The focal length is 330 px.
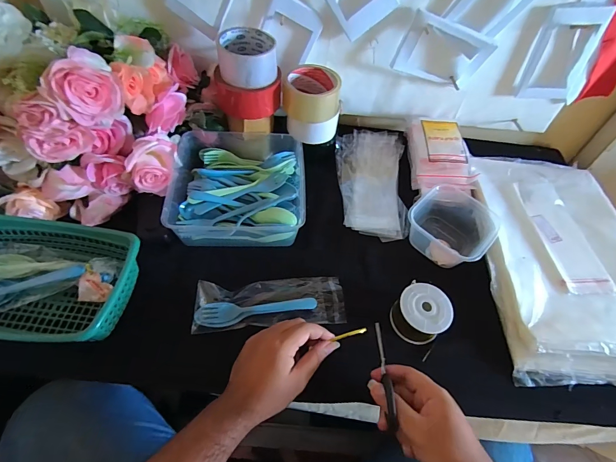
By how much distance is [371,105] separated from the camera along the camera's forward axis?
647 millimetres

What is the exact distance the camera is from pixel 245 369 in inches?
14.48

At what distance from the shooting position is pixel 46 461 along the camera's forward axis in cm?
40.3

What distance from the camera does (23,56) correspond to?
0.416 metres

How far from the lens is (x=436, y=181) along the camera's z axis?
1.867 feet

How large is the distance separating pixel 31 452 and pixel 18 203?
33.2 cm

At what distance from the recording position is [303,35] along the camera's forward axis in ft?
1.805

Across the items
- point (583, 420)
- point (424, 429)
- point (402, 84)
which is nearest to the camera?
point (424, 429)

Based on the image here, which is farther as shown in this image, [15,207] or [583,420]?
[15,207]

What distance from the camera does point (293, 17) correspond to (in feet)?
1.736

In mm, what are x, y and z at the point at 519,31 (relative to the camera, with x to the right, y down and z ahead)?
(341, -322, 535)

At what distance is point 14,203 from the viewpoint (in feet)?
1.590

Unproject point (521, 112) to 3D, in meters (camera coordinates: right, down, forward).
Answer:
(0.414, -0.230, 0.643)

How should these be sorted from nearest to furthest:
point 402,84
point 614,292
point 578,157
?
point 614,292 < point 402,84 < point 578,157

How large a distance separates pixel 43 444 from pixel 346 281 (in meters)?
0.437

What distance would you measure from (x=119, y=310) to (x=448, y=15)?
64.2cm

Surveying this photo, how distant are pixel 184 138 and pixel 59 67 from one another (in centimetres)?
19.7

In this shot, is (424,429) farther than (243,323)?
No

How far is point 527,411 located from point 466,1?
0.581 metres

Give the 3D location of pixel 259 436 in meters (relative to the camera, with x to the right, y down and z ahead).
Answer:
(-0.119, 0.508, 0.819)

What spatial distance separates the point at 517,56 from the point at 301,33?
37.0 cm

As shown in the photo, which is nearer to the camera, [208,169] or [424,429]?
[424,429]

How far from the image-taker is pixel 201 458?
0.321m
